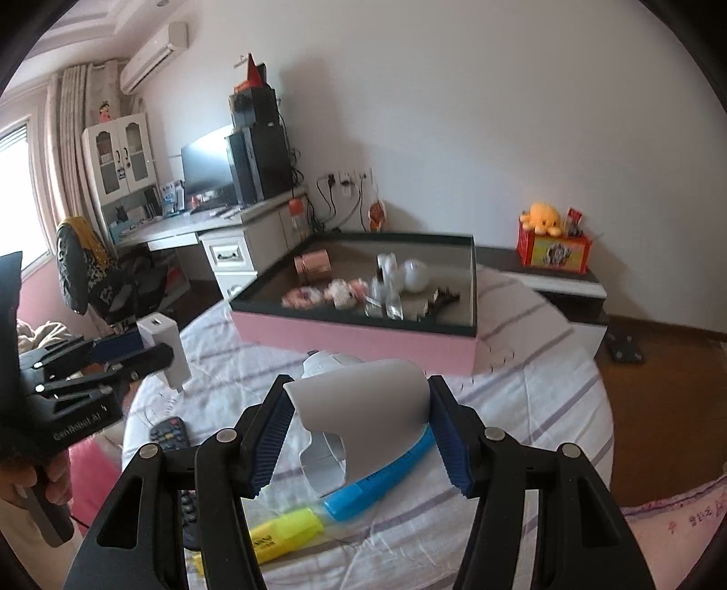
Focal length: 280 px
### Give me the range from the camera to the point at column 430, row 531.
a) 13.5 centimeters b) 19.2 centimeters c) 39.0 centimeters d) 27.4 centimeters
a

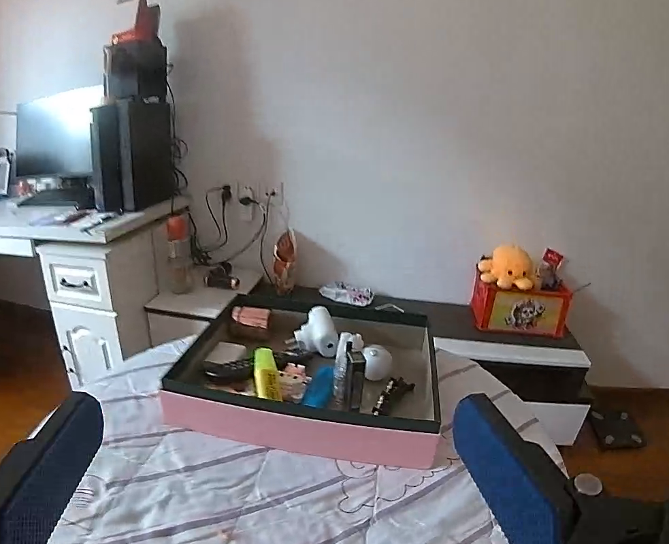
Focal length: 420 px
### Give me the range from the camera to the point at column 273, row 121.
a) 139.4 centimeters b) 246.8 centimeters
a

